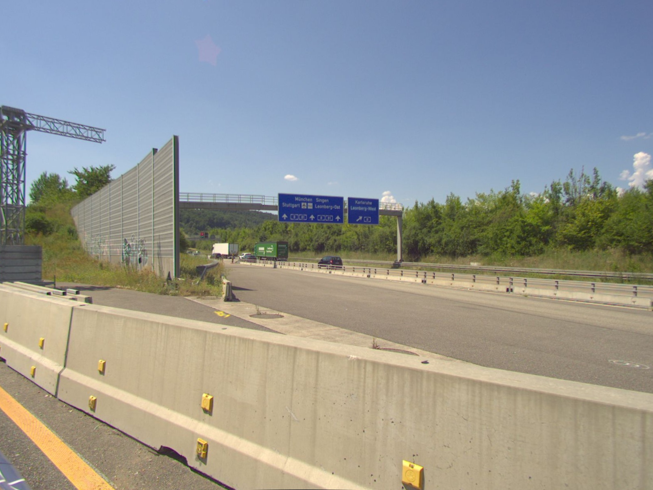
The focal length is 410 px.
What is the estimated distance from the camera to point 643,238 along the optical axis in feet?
118

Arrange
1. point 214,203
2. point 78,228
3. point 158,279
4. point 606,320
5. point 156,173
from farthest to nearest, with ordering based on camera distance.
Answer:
point 214,203
point 78,228
point 156,173
point 158,279
point 606,320

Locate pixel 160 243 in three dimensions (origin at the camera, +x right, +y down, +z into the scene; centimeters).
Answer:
(-733, -5, 1757)

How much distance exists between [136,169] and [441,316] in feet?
62.4

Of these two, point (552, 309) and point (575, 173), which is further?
point (575, 173)

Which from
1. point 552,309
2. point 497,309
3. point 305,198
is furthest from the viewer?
point 305,198

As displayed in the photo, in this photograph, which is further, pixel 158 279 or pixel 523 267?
pixel 523 267

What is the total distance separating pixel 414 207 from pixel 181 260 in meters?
58.6

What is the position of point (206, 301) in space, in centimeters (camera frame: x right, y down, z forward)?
(-348, 159, 1161)

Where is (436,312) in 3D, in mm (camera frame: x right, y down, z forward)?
(2885, 1732, 10867)

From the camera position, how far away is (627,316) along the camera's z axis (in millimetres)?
12369

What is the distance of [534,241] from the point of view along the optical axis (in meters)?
43.8

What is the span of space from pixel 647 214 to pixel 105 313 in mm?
42041

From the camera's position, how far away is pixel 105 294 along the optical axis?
44.0 feet

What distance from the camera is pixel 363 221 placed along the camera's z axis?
2184 inches

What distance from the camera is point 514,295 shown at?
2005 cm

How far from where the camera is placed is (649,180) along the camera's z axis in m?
38.9

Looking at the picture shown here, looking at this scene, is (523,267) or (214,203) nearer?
(523,267)

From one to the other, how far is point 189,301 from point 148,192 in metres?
10.1

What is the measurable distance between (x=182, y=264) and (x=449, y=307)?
1086 centimetres

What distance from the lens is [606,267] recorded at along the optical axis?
3658 centimetres

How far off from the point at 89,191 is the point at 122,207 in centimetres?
3324

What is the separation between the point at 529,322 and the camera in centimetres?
956
